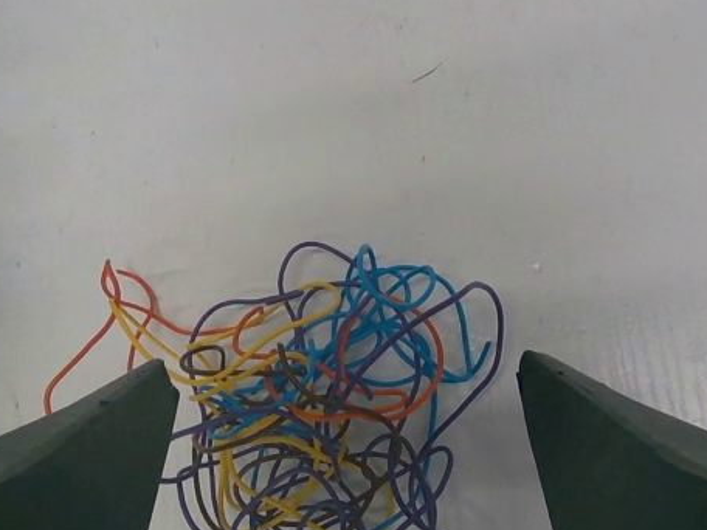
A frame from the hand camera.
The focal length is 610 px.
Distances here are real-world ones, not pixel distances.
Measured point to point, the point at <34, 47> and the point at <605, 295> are 11.8 inches apart.
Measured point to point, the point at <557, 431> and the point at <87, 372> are 8.3 inches apart.
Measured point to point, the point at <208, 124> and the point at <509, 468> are 7.5 inches apart.
